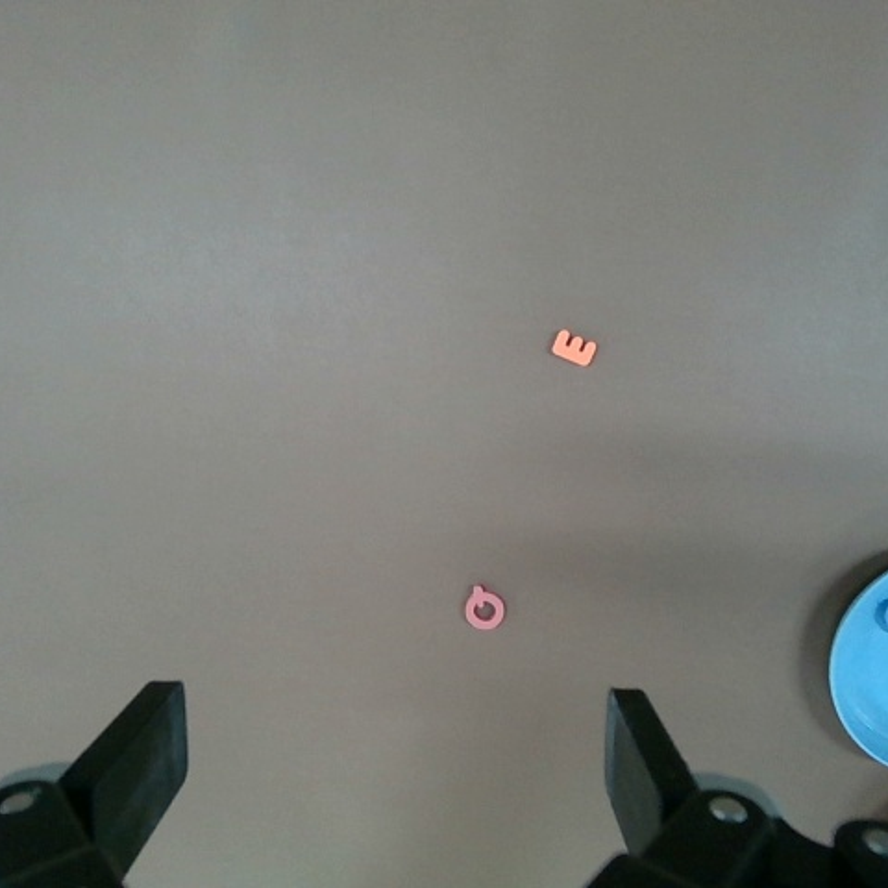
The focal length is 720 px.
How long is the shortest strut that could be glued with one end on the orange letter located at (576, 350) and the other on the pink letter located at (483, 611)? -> 20 cm
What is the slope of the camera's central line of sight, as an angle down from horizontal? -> 82 deg
